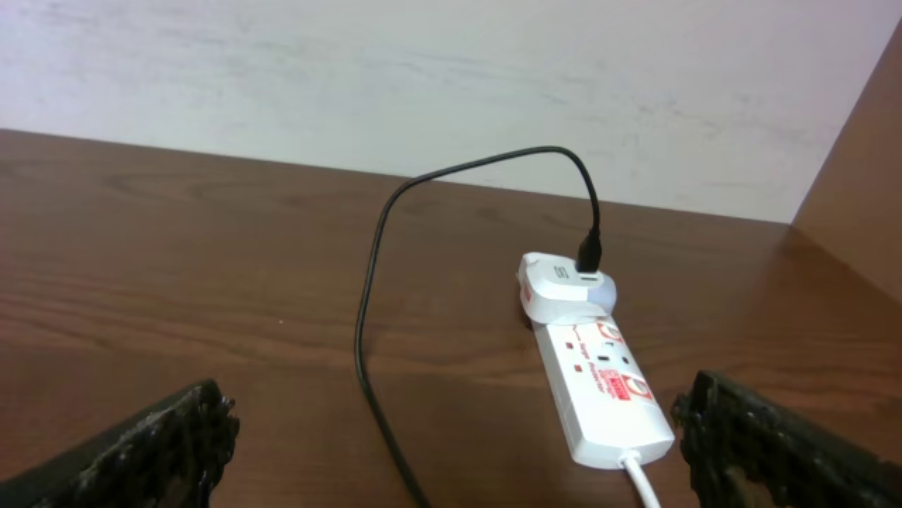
<question>If the charger located at (369, 284) is to end up where the rounded white plug located at (564, 284) is now, must it go right or left in the camera view?</question>
<answer>right</answer>
<question>A person stands across from the camera looking straight at it. To that person, is the rounded white plug located at (564, 284) on the left or right side of the charger located at (369, 284)?</question>
<answer>left</answer>
